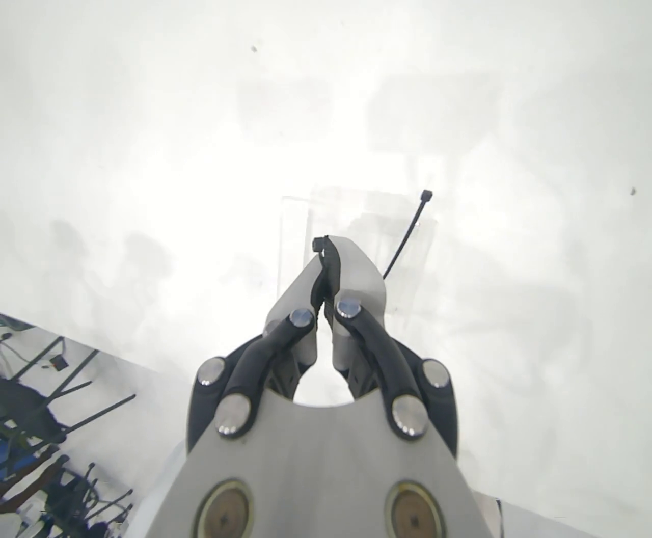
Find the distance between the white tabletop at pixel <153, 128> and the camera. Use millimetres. 195 mm
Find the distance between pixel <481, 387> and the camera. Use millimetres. 187 mm
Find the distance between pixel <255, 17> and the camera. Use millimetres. 145 mm
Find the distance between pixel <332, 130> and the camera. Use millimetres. 156 mm
